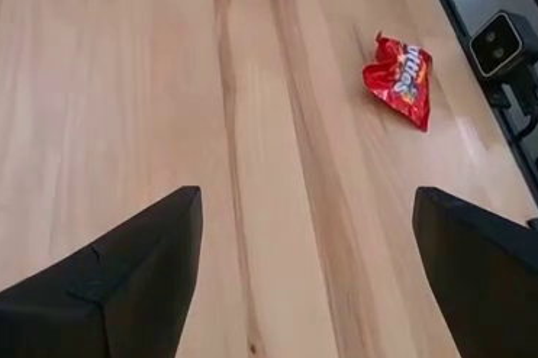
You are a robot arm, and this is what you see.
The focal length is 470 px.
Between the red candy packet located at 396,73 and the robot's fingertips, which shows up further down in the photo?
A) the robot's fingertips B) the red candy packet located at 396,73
A) the robot's fingertips
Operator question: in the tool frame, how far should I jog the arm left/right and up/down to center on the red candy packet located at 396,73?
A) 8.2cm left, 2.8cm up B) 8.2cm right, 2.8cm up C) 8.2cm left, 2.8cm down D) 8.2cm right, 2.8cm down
D) 8.2cm right, 2.8cm down
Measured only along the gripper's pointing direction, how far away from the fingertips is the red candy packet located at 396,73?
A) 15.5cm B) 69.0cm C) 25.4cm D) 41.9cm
C) 25.4cm
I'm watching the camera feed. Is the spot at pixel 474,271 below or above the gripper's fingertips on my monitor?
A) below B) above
A) below
